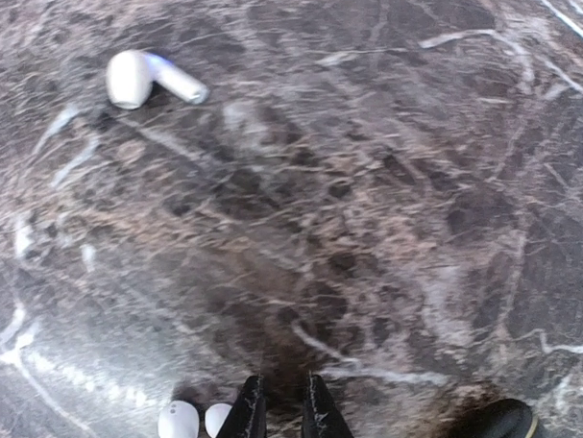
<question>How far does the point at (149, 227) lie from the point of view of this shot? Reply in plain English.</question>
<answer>Roughly 9.3 cm from the viewpoint.</answer>
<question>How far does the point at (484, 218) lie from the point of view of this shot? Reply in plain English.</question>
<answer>Roughly 10.2 cm from the viewpoint.</answer>
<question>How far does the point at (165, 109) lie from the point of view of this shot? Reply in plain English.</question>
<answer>Roughly 9.4 cm from the viewpoint.</answer>
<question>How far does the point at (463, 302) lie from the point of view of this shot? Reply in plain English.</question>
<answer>Roughly 10.1 cm from the viewpoint.</answer>
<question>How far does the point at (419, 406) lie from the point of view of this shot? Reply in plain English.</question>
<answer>Roughly 9.9 cm from the viewpoint.</answer>
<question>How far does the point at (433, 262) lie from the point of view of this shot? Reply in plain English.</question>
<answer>Roughly 10.0 cm from the viewpoint.</answer>
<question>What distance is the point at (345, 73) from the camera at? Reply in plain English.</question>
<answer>It's 9.9 cm away.</answer>
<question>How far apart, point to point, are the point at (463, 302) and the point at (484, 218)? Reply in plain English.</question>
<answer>Just about 3.0 cm.</answer>
